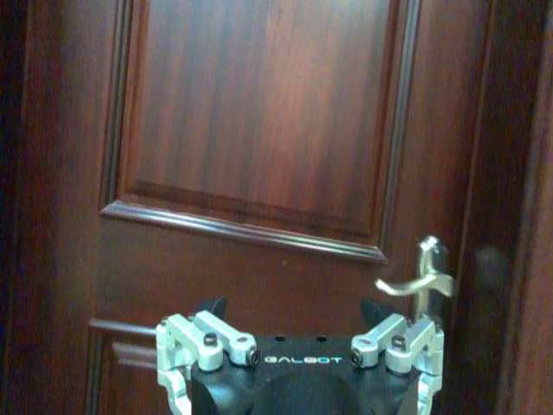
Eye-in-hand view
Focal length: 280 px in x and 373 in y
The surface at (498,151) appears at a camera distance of 15.4 inches.
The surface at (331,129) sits 16.8 inches from the camera.
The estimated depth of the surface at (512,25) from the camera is 15.4 inches.
